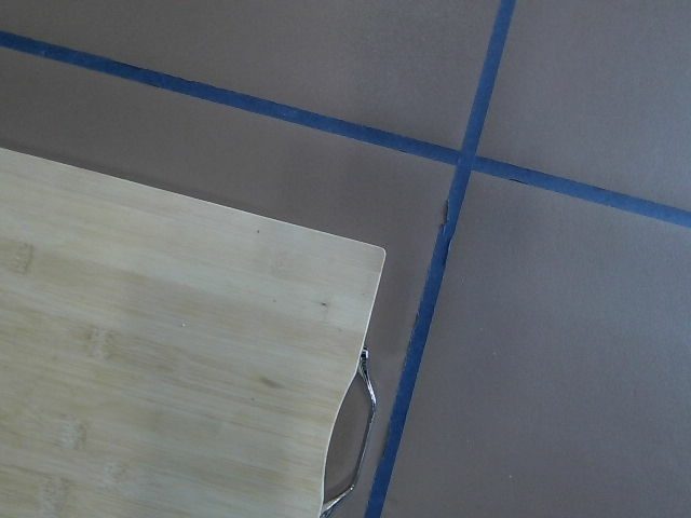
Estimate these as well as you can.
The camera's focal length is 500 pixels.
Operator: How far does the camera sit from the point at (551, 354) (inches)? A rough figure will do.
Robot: 13in
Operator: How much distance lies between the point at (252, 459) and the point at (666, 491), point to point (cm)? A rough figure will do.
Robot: 27cm
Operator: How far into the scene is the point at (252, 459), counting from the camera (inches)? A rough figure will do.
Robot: 12in
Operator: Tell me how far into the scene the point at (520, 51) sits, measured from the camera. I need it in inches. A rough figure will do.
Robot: 13in
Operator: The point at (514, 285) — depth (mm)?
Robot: 328mm
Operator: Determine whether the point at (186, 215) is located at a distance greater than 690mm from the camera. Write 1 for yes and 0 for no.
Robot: 0
